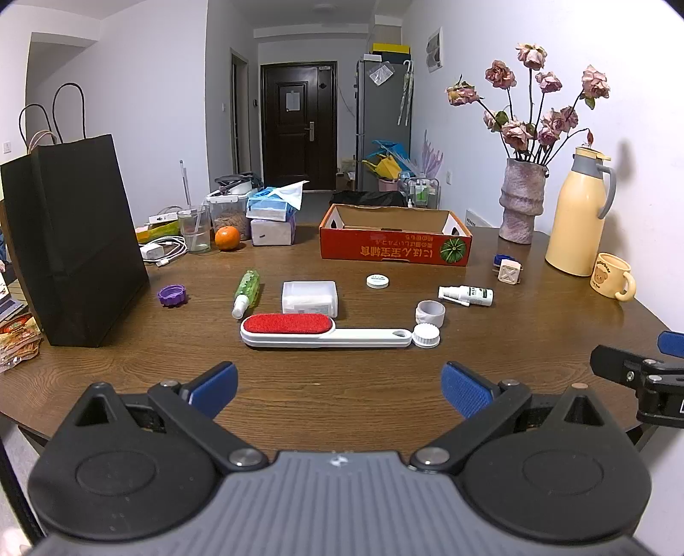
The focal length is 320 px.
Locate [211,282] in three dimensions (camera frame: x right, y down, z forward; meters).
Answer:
(-0.252, -0.006, 0.592)

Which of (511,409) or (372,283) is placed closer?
(511,409)

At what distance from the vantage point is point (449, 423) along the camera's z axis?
30.6 centimetres

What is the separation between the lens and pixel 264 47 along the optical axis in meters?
3.748

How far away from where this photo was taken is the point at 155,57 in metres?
2.037

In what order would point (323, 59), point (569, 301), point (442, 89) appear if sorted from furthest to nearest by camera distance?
1. point (323, 59)
2. point (442, 89)
3. point (569, 301)

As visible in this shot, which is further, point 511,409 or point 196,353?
point 196,353

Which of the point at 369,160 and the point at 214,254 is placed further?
the point at 369,160

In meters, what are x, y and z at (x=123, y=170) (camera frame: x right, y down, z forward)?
(-2.168, -1.148, 2.504)

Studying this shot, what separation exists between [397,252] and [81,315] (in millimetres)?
602

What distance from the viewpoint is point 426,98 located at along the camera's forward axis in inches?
93.02

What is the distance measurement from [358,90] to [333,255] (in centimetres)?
282.2

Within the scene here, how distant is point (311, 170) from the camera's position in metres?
4.730

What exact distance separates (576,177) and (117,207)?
0.987 meters

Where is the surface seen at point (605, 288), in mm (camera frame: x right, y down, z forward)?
(591, 7, 534)

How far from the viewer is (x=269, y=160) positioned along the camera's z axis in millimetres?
4617

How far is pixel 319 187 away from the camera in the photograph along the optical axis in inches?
190.99

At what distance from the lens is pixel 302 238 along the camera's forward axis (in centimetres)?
80.8

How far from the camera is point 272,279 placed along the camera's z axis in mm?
602

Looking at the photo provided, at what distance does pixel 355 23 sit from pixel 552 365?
4.976 meters

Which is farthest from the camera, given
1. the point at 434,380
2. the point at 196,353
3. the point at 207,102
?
the point at 207,102

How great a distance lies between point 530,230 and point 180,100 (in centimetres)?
292.0

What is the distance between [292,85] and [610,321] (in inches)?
193.17
